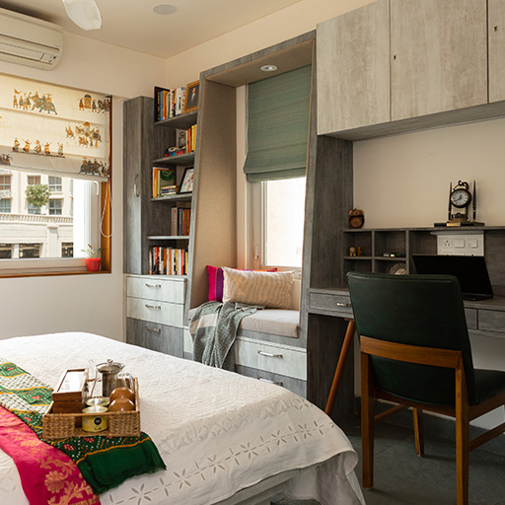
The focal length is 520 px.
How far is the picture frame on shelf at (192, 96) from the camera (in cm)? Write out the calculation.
Endpoints: (194, 81), (190, 112)
Real size ≈ 24.3 cm
Apparent size = √((194 − 190)² + (112 − 81)²) = 31 px
Distance from the camera = focal length × real size ÷ apparent size = 520 × 24.3 ÷ 31 = 407.6 cm
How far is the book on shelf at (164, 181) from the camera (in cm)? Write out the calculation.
Endpoints: (158, 167), (158, 197)
Real size ≈ 26.0 cm
Apparent size = 197 − 167 = 30 px
Distance from the camera = focal length × real size ÷ apparent size = 520 × 26.0 ÷ 30 = 450.7 cm
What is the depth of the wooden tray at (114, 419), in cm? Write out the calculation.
Endpoints: (43, 417), (140, 412)
Real size ≈ 26.6 cm
Apparent size = √((140 − 43)² + (417 − 412)²) = 97 px
Distance from the camera = focal length × real size ÷ apparent size = 520 × 26.6 ÷ 97 = 142.6 cm
